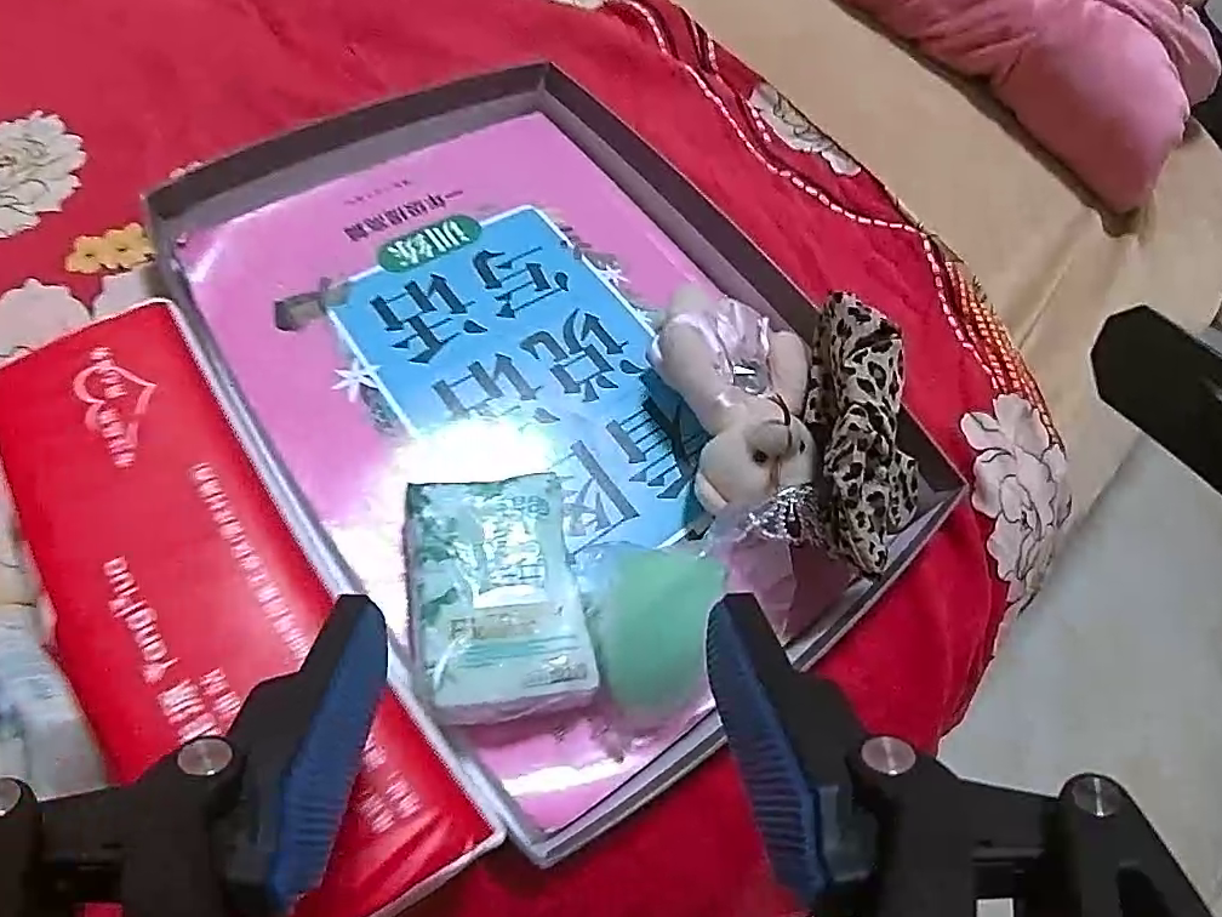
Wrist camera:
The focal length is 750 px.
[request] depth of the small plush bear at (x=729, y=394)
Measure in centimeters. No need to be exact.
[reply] 28 cm
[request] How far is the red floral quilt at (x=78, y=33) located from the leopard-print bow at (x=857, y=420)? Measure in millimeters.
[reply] 506 mm
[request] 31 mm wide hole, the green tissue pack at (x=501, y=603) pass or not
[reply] No
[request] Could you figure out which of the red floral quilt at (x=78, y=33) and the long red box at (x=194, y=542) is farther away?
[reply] The red floral quilt
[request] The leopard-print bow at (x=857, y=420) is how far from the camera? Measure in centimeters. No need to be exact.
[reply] 24 cm
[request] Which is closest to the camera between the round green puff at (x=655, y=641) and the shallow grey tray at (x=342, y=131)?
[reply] The round green puff
